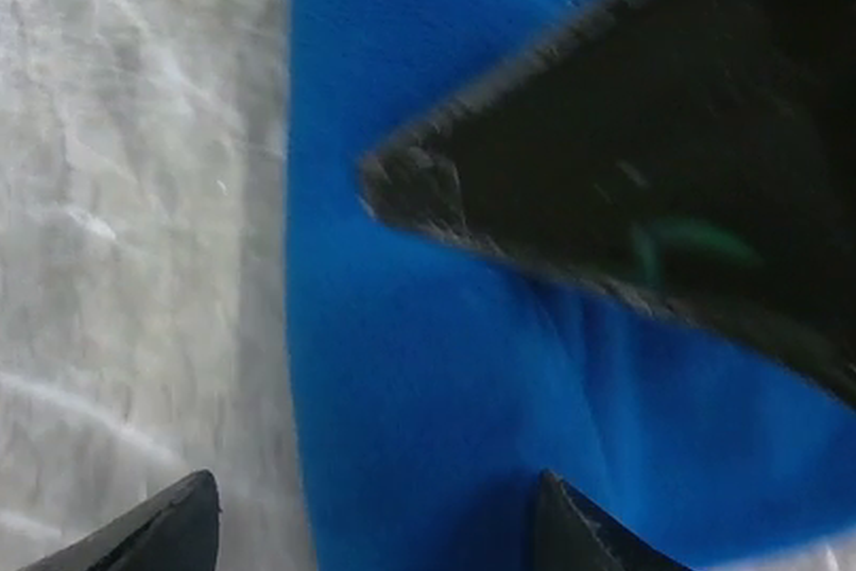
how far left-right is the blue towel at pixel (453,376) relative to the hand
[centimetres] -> 1.5 cm right, roughly.
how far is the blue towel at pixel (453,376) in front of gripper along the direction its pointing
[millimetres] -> 21 mm forward.
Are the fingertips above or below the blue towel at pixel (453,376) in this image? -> In the image, the fingertips are below the blue towel at pixel (453,376).
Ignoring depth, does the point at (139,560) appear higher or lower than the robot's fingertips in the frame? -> The point at (139,560) is lower in the frame.
